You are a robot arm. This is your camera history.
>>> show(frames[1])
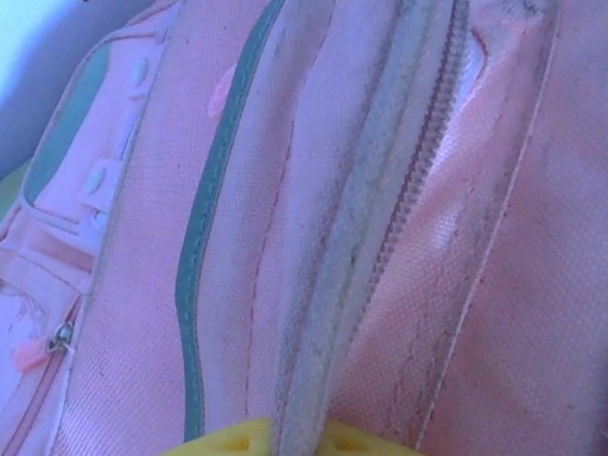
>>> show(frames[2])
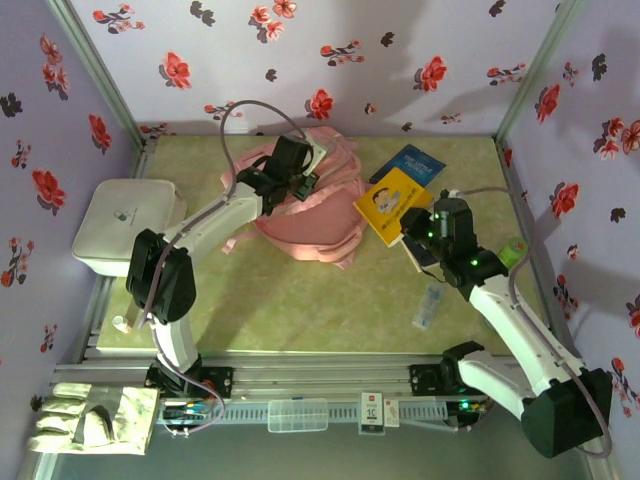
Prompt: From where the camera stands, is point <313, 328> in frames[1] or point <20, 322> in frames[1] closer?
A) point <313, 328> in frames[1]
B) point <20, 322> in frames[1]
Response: A)

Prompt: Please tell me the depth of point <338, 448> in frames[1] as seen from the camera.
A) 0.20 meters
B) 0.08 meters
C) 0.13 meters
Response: B)

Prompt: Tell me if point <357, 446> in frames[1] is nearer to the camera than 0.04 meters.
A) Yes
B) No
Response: B)

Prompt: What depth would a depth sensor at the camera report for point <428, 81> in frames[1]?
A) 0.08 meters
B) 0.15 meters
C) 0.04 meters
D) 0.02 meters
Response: A)

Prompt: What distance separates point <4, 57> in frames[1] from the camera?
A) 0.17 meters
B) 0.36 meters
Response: B)

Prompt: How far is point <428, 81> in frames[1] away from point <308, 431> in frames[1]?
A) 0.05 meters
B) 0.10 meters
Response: A)

